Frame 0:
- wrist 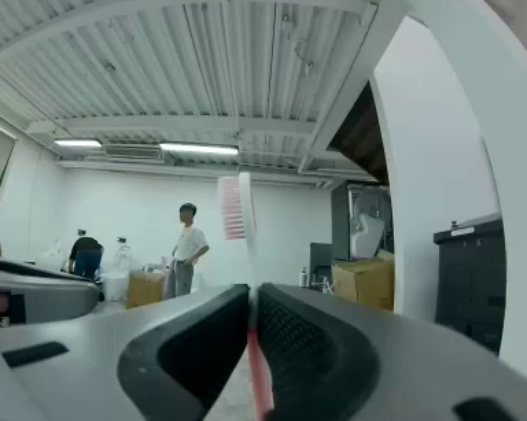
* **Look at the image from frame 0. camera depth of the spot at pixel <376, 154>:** 8.4 ft.
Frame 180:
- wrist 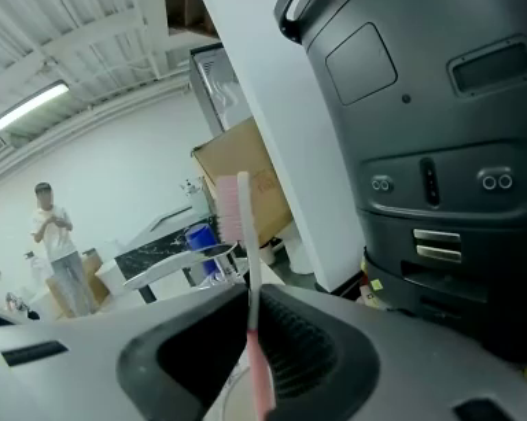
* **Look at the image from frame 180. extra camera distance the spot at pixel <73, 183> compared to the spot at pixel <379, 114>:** 7.1 ft.
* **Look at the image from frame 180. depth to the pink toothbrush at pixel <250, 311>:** 0.3 ft.
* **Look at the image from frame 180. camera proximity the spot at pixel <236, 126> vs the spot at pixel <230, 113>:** The spot at pixel <236, 126>.
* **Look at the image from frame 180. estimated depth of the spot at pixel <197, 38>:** 6.1 ft.
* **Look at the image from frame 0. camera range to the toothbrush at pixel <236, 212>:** 0.4 ft.
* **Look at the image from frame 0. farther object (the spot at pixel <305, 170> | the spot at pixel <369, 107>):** The spot at pixel <305, 170>.
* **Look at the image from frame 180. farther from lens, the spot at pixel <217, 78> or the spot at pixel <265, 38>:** The spot at pixel <217, 78>.
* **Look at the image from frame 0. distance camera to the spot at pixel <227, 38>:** 4.3 ft.
